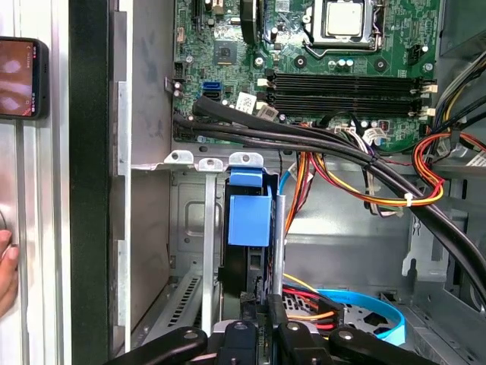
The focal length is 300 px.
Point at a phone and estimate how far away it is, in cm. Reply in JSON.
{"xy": [24, 56], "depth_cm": 30.0}
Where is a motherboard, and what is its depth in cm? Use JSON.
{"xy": [302, 60], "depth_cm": 28.5}
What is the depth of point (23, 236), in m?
0.33
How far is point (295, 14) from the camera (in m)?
0.28
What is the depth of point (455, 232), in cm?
19.8
